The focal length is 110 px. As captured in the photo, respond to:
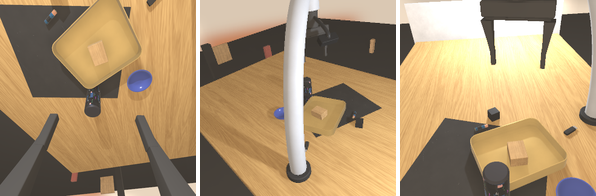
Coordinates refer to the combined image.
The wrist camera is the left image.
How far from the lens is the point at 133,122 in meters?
0.560

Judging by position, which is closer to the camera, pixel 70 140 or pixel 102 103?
pixel 102 103

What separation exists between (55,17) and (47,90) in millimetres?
261

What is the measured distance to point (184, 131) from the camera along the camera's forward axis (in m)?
0.603

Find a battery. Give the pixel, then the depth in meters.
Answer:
(50, 16), 0.299 meters

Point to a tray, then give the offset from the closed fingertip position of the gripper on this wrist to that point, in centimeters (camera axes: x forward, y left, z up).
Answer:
(93,30), offset (19.7, 1.3, 22.6)

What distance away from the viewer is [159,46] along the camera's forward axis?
35.3 centimetres

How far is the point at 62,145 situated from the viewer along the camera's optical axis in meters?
0.685

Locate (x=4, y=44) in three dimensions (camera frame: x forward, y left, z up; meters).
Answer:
(0.350, 0.304, 0.173)

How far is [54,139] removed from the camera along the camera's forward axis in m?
0.649

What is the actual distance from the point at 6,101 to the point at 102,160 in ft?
2.307

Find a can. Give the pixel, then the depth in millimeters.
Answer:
(93, 102), 336 millimeters

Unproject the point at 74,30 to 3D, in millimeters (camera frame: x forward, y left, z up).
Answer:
(323, 71, 204)

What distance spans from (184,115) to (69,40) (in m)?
0.623

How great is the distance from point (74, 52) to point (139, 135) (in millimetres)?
560

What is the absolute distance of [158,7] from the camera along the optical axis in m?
0.296

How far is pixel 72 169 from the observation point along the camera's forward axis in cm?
89.0

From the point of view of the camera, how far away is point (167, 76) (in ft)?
1.354

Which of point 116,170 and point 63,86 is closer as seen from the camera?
point 63,86

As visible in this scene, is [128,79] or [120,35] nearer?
[120,35]

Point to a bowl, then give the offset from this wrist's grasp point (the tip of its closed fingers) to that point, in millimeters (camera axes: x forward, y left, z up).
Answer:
[139,80], offset (293, -163, 91)

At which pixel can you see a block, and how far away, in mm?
[98, 53], 331 mm
